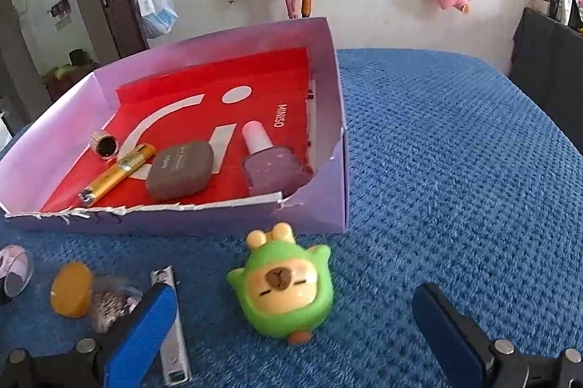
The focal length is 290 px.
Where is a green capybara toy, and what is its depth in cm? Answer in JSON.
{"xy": [285, 291], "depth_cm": 10.7}
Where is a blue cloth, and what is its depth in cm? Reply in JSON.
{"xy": [480, 182], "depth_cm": 16.8}
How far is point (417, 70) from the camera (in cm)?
29.6
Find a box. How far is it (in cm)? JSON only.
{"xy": [330, 200], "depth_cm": 13.6}
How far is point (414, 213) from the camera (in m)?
0.16
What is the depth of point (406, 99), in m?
0.25
